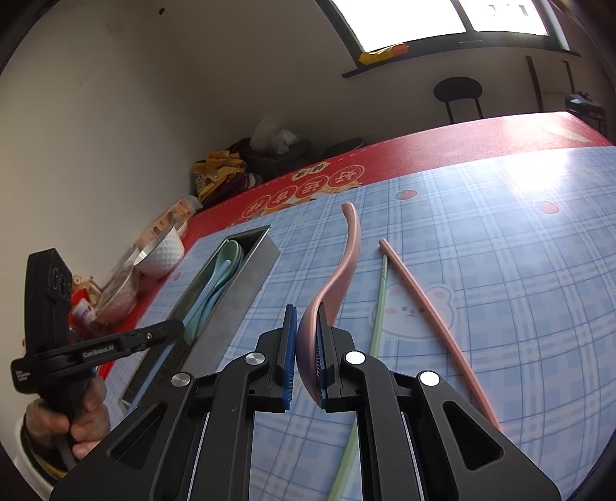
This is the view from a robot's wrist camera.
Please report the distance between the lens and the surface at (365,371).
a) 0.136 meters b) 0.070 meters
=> b) 0.070 meters
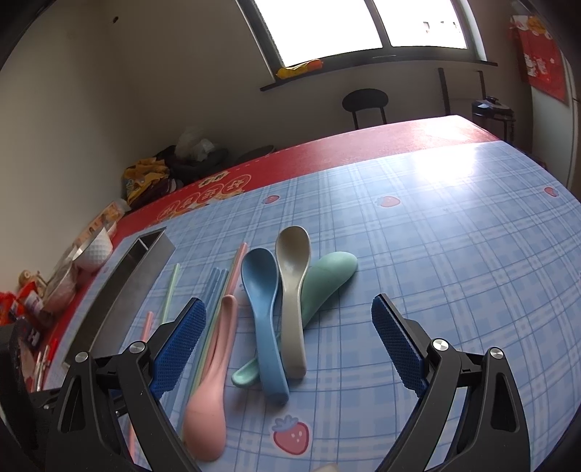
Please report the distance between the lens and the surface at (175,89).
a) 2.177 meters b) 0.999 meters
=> b) 0.999 meters
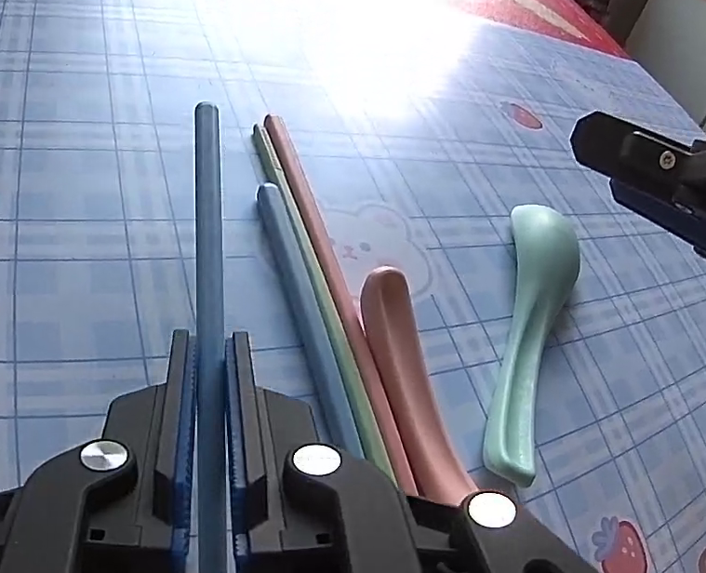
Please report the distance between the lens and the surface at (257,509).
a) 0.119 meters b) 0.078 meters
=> b) 0.078 meters
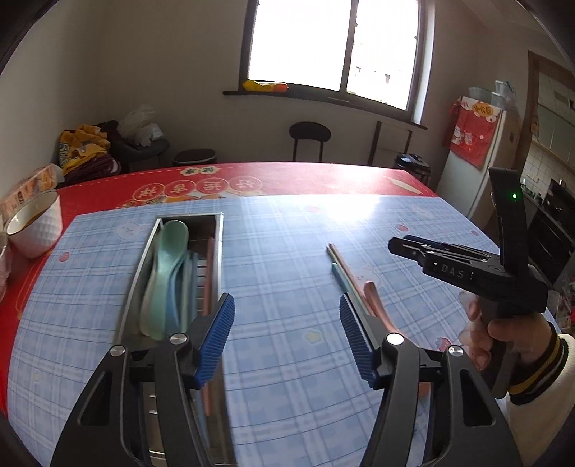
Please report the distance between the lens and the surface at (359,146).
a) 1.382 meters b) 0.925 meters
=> a) 1.382 meters
